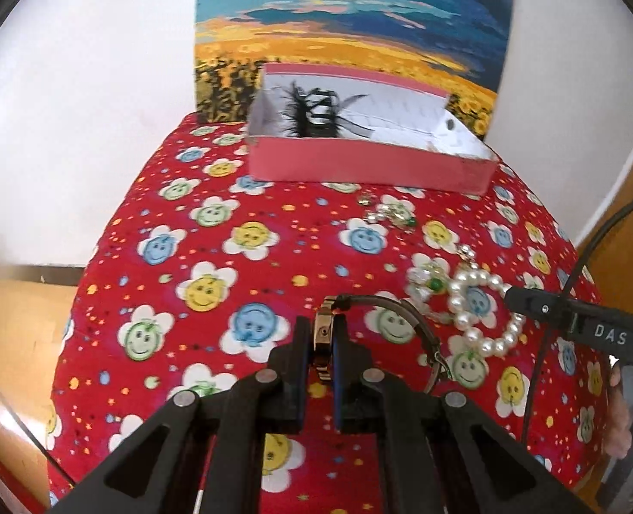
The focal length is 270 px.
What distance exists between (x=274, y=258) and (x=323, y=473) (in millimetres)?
139

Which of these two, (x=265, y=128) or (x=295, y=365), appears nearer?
(x=295, y=365)

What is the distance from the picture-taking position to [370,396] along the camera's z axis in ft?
0.24

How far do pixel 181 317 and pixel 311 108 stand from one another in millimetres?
226

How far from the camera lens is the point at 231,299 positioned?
0.522 ft

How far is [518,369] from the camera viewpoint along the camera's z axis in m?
0.13

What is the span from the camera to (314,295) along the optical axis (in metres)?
0.17

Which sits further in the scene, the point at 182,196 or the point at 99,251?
the point at 182,196

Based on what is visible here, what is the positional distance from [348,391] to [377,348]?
7.5cm

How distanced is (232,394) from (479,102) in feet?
1.64

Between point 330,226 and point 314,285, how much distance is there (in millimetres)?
59

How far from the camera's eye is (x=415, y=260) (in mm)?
194

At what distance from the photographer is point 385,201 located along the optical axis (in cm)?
23.5

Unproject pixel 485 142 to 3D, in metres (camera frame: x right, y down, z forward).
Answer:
(0.348, -0.238, 0.429)

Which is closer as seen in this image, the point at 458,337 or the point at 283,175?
the point at 458,337

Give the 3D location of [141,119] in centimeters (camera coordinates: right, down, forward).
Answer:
(-31.8, -24.9, 35.2)

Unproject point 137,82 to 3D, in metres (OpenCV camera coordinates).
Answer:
(-0.306, -0.299, 0.299)

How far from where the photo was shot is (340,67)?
0.927 feet

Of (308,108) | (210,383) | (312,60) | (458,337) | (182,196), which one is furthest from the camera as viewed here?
(312,60)

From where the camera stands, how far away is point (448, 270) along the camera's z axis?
191mm

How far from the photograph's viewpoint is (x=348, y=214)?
21.9 cm

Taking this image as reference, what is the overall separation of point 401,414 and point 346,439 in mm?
70

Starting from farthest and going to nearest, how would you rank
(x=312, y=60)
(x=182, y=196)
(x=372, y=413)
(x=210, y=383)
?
(x=312, y=60), (x=182, y=196), (x=210, y=383), (x=372, y=413)
